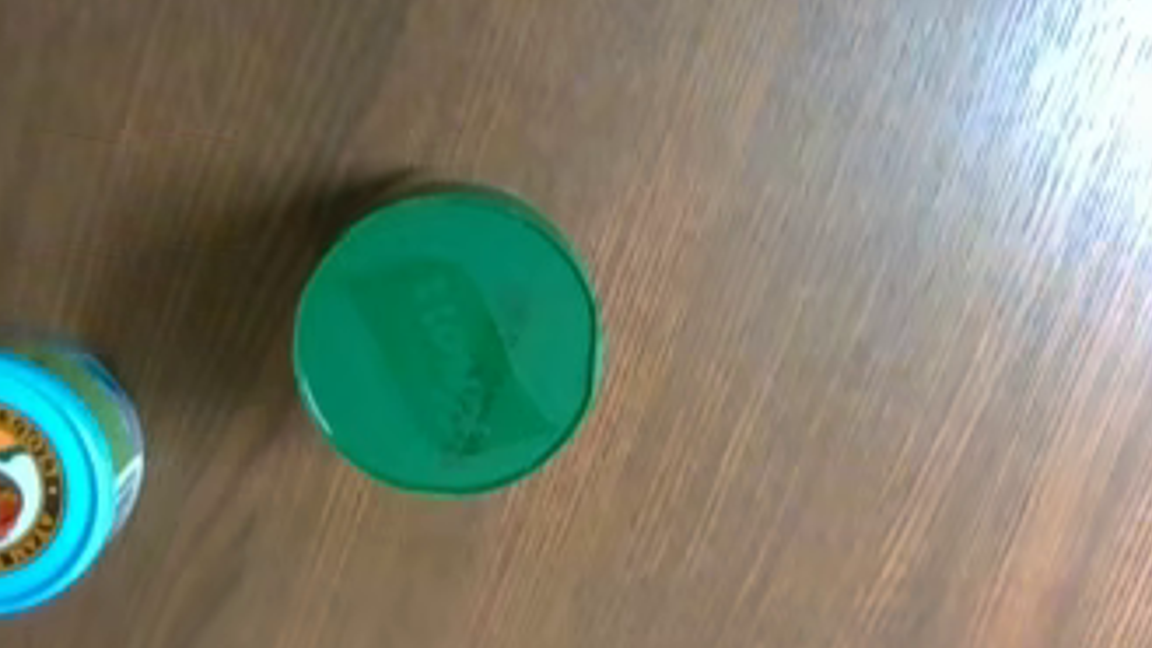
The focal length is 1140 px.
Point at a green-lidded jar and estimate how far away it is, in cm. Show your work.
Pixel: (449, 327)
Endpoints: (448, 187), (448, 495)
Size in pixels = 495 - 187 = 308 px
Physical size ≈ 6.6 cm
Depth = focal length · physical size / size in pixels = 1140 · 6.6 / 308 = 24.4 cm
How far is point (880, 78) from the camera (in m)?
0.311
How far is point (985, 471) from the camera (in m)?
0.332
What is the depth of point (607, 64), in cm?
31.1
